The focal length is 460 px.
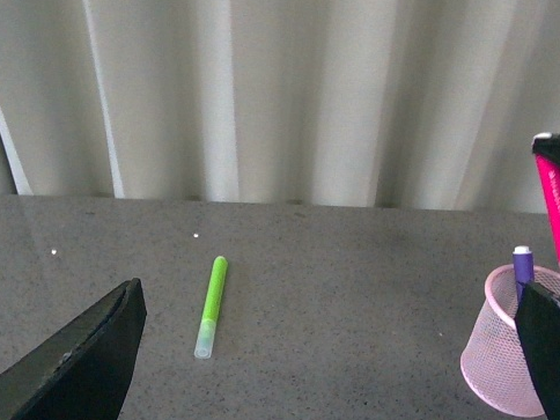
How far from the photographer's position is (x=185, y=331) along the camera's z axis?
0.45 meters

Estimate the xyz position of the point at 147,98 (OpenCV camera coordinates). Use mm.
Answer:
(-168, -141, 584)

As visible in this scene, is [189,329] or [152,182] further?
[152,182]

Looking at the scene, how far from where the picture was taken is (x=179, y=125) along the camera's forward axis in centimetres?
62.9

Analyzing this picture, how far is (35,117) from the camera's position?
0.60 meters

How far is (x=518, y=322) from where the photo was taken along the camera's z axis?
0.330ft

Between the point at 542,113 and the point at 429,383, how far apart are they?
403mm

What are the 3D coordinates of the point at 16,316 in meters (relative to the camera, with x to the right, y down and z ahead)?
(-0.263, 0.106, 0.462)

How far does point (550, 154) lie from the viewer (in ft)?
0.90

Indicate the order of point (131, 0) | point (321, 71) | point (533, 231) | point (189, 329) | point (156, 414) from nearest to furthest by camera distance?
point (156, 414), point (189, 329), point (131, 0), point (321, 71), point (533, 231)

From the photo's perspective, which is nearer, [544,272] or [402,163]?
[544,272]

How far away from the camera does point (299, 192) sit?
679 millimetres

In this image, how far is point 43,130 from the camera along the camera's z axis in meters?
0.61

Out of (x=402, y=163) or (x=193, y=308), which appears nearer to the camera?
(x=193, y=308)

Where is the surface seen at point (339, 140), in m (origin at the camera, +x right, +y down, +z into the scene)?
(0.078, -0.090, 0.599)

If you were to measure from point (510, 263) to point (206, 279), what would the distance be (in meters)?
0.37

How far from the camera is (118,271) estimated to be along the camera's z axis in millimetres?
523

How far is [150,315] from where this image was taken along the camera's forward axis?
46.9 centimetres

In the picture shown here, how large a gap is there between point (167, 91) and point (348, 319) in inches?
14.27

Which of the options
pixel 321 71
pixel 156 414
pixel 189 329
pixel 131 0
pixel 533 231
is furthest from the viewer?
pixel 533 231

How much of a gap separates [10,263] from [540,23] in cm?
68.8

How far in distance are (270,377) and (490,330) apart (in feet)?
0.62

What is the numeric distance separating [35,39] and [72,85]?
0.226 feet
